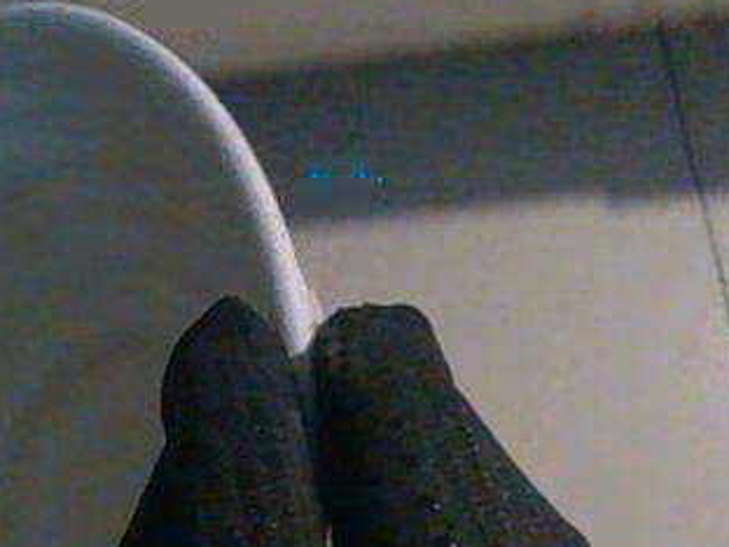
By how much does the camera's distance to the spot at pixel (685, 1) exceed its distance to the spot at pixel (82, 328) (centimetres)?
~52.3 cm

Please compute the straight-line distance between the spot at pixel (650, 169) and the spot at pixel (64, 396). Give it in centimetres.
~59.7 cm

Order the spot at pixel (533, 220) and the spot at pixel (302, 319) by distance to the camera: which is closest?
the spot at pixel (302, 319)

